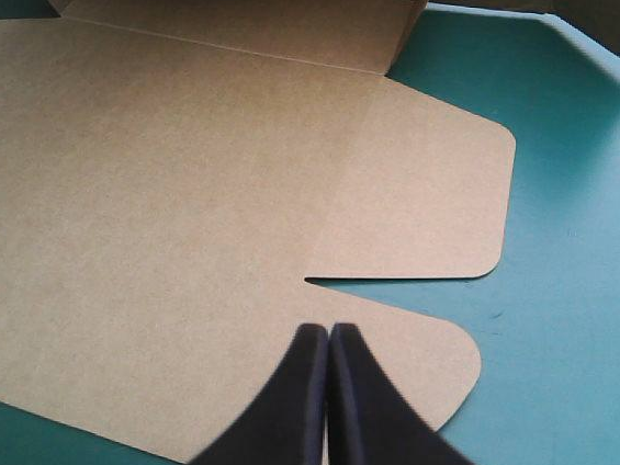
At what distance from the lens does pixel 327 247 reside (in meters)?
0.294

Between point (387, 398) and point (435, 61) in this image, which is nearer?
point (387, 398)

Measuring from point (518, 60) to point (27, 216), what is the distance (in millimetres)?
339

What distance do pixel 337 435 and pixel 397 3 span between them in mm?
403

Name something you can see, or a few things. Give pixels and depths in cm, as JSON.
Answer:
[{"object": "box", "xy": [191, 179], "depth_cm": 32.1}]

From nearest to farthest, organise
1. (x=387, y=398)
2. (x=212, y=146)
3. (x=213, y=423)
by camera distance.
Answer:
(x=387, y=398)
(x=213, y=423)
(x=212, y=146)

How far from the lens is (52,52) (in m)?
0.393

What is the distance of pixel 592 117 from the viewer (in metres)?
0.354

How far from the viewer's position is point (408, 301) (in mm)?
277

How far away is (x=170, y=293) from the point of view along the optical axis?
0.911 ft

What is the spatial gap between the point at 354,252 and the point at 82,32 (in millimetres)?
276

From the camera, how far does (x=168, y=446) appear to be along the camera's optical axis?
0.769 feet

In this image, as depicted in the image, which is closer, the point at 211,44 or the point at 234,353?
the point at 234,353

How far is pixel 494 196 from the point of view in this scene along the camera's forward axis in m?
0.313

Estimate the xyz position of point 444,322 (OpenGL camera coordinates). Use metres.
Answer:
(0.066, -0.045, -0.267)

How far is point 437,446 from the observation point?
0.075 meters

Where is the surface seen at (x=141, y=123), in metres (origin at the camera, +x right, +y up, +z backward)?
(-0.108, 0.070, -0.349)

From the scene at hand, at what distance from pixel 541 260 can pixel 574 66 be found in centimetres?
17.7
